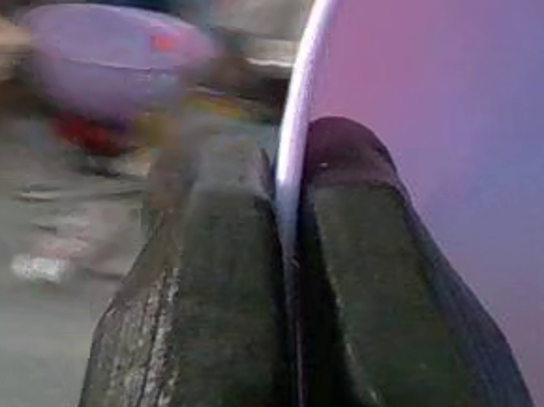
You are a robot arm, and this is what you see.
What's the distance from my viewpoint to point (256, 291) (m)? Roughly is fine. About 0.06 metres.
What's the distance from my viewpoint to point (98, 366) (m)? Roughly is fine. About 0.06 metres.
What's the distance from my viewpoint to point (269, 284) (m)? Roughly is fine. About 0.07 metres.
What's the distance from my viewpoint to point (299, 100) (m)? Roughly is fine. About 0.09 metres.
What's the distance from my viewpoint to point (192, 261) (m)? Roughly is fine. About 0.07 metres.
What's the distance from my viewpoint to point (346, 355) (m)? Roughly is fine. About 0.06 metres.
